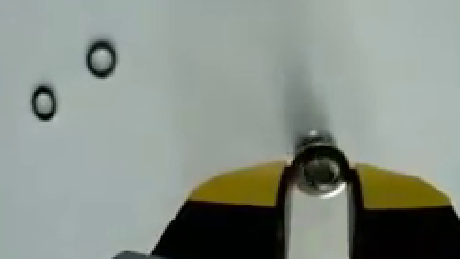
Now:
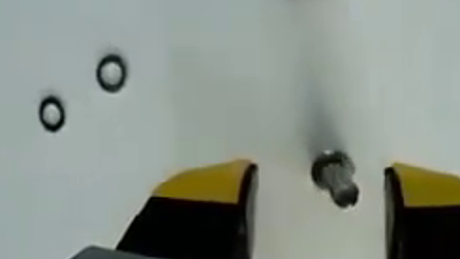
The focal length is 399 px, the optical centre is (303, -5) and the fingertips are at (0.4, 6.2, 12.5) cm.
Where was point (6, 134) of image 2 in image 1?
[0, 127]
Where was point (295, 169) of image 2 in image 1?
[281, 153]
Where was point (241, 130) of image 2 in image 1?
[228, 115]
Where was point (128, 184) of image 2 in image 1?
[122, 174]
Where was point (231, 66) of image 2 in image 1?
[217, 48]
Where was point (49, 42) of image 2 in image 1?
[39, 32]
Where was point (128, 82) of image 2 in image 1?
[118, 67]
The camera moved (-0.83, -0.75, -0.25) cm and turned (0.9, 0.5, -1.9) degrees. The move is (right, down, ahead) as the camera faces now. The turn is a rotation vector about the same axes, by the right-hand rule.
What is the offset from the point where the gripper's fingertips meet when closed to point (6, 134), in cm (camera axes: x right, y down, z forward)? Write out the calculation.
Match in image 1: (0, 127)
Lens distortion: too large to triangulate
Estimated depth ≈ 17.1 cm
Right of the camera ≈ -17.0 cm
Down from the camera ≈ 8.0 cm
From the fingertips = (right, down, depth) − fingertips = (-17.0, 8.0, 17.1) − (0.4, 6.2, 12.5) = (-17.4, 1.8, 4.6) cm
Between the fingers? no
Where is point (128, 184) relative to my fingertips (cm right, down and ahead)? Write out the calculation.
Match in image 1: (122, 174)
Lens distortion: too large to triangulate
Estimated depth ≈ 16.8 cm
Right of the camera ≈ -8.7 cm
Down from the camera ≈ 9.4 cm
From the fingertips = (right, down, depth) − fingertips = (-8.7, 9.4, 16.8) − (0.4, 6.2, 12.5) = (-9.1, 3.2, 4.3) cm
Between the fingers? no
